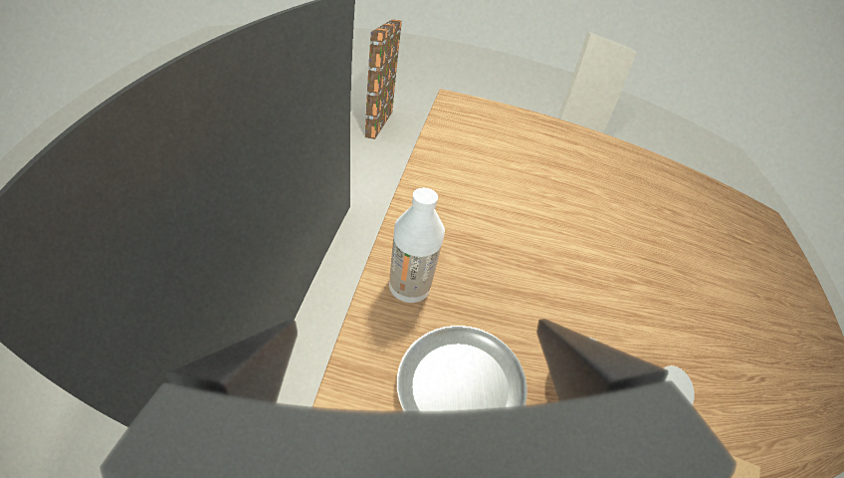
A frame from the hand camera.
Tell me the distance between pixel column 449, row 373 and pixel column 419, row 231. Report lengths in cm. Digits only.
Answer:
19.9
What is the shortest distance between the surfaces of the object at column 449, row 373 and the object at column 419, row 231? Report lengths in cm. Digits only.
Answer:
6.2
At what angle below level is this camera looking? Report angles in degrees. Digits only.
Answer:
46
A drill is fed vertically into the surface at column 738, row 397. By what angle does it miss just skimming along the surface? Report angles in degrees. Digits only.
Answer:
90
